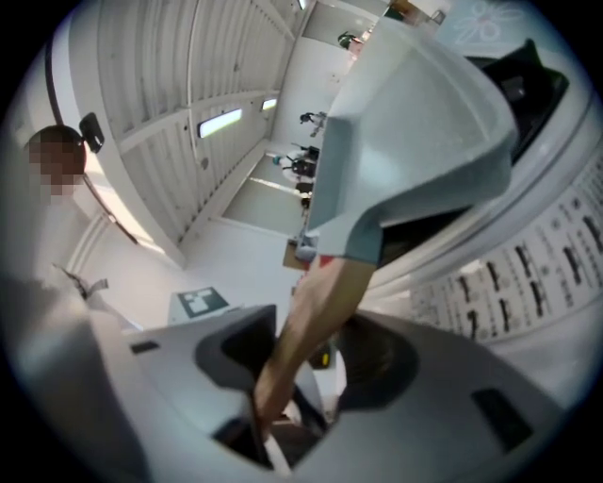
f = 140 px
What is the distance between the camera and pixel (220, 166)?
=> 275 centimetres.
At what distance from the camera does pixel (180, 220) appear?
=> 196 centimetres.
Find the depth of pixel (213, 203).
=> 277 centimetres.
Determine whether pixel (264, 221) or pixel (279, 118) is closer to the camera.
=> Pixel (264, 221).
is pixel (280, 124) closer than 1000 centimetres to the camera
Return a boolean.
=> True
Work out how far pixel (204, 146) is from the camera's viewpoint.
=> 195 centimetres.
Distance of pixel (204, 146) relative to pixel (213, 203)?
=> 122 centimetres.
